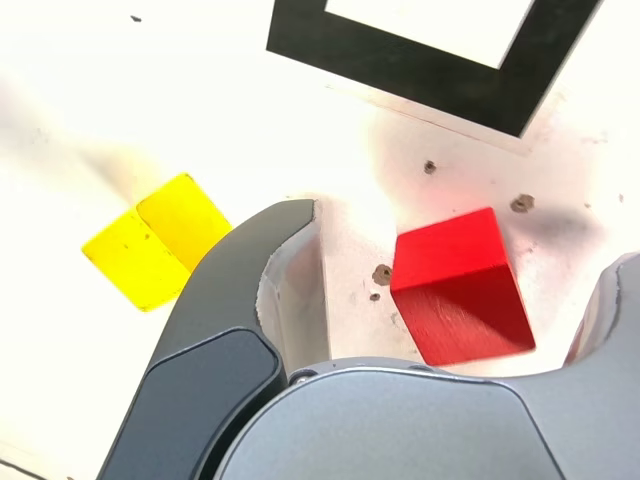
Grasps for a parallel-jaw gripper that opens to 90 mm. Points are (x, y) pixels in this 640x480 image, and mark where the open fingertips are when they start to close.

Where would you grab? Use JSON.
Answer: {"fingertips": [[386, 290], [541, 252]]}

